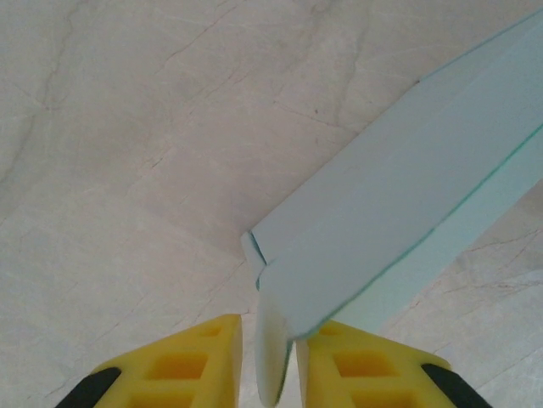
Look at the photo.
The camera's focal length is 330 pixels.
What's the range from the camera to pixel column 398, row 92 (cm)? Answer in JSON.

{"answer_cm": 21.2}

Estimate depth: pixel column 434, row 309. Report lengths in cm. Answer in JSON.

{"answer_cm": 21.8}

what is distance of pixel column 247, row 205 to the camera
Report lengths in cm. Answer in JSON.

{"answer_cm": 20.7}

Pixel column 25, row 246 — depth (cm)? Answer in JSON.

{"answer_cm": 19.8}

